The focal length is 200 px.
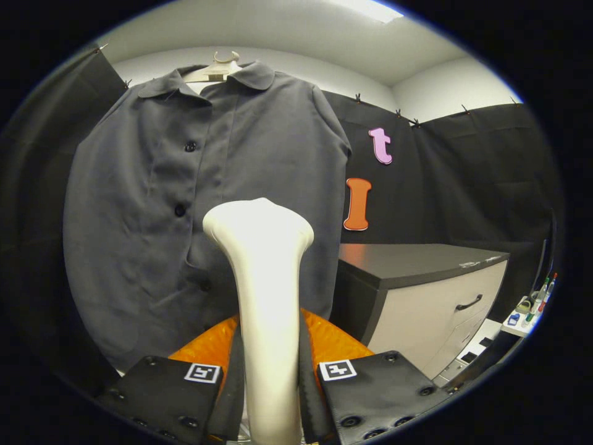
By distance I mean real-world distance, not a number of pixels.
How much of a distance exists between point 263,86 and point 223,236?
0.31 metres

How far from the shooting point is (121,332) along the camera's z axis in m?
0.16

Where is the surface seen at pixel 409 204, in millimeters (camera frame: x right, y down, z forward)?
(767, -142, 1218)

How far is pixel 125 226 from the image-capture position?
194mm

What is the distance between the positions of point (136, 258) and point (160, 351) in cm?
16.1

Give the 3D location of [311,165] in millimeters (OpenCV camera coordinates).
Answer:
(23, -94, 280)

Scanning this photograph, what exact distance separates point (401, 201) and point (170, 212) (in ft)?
4.30

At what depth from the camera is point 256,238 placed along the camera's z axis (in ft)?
0.45

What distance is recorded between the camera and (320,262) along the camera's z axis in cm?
25.5

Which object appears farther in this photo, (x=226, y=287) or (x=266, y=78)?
(x=266, y=78)

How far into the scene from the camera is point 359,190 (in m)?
1.12

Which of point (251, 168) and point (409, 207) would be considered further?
point (409, 207)

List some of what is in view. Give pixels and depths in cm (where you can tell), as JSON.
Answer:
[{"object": "white garment steamer", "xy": [267, 296], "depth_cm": 11.4}, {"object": "pale hanger", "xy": [220, 67]}, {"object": "dark grey buttoned shirt", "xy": [168, 210], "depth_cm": 21.7}, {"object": "cabinet", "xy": [427, 296], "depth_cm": 24.3}]

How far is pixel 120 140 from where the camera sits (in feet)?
0.63

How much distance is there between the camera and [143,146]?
0.688 feet

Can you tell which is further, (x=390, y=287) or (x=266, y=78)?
(x=266, y=78)

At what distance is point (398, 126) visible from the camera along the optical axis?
1257 mm

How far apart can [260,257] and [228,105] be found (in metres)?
0.28
